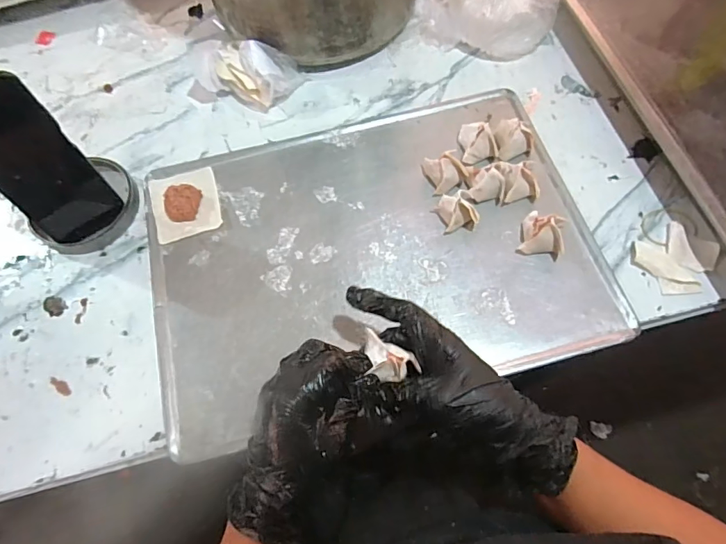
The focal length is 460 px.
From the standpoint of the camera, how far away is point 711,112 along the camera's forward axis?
0.52 meters

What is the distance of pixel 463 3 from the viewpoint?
0.56 m

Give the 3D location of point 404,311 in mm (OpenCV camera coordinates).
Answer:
(33, 31, 358)

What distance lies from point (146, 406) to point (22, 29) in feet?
2.04

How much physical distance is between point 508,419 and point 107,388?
1.217ft

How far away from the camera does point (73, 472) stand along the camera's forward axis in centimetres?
42.0

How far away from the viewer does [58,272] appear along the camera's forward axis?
50.4cm

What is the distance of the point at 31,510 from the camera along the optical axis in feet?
3.42

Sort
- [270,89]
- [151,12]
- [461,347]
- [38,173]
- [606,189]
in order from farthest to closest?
[151,12], [270,89], [606,189], [38,173], [461,347]

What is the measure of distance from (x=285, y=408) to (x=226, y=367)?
17.2 cm

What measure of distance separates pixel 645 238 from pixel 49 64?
0.79m

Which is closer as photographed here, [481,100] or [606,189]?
[606,189]

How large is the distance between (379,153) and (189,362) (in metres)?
0.31

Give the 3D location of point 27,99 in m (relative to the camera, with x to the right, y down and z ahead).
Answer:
(-0.307, -0.158, 0.420)

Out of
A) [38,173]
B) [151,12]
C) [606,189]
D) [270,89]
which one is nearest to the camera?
[38,173]

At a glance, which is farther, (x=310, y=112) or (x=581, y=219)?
(x=310, y=112)

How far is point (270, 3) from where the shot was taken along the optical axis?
0.53 metres

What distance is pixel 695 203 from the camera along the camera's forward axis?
0.46 meters

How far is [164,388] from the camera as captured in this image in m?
0.44

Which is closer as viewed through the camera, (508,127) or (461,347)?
(461,347)

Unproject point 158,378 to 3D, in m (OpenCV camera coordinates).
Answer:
(-0.199, 0.104, 0.445)

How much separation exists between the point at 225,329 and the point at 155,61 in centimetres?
40.6

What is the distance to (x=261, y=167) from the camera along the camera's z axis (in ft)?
1.75
